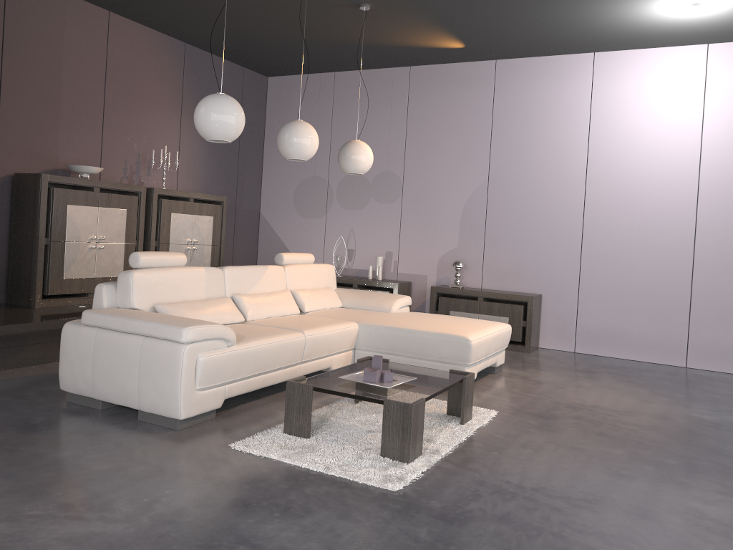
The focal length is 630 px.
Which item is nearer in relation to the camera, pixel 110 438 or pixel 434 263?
pixel 110 438

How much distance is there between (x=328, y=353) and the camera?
4.40 m

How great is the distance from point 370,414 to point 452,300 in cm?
299

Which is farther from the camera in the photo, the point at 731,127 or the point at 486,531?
the point at 731,127

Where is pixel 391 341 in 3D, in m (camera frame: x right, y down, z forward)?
(0.18, 0.72, 4.62)

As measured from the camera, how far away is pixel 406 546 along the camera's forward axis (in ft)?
7.05

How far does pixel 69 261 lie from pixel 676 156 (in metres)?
5.51

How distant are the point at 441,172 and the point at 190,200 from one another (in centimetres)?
272

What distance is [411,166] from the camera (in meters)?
7.21

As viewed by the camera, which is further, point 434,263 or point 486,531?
point 434,263

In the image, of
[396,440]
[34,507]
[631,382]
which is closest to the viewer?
[34,507]

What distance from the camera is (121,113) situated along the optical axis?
6159mm

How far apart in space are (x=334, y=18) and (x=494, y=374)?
3447 millimetres

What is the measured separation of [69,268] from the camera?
5.28 meters

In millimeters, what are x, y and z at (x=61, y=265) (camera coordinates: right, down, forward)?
(-2507, 178, 5219)

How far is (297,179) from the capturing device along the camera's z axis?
792 cm

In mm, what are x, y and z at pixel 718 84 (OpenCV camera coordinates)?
(3222, -1453, 5806)

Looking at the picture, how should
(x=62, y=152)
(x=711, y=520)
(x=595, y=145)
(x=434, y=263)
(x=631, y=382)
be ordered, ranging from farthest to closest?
(x=434, y=263)
(x=595, y=145)
(x=62, y=152)
(x=631, y=382)
(x=711, y=520)

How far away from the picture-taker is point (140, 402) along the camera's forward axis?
3.28m

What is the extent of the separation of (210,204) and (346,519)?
492 cm

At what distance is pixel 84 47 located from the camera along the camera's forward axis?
18.9ft

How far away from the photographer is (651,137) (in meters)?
6.06

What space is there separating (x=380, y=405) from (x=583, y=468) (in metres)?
1.27
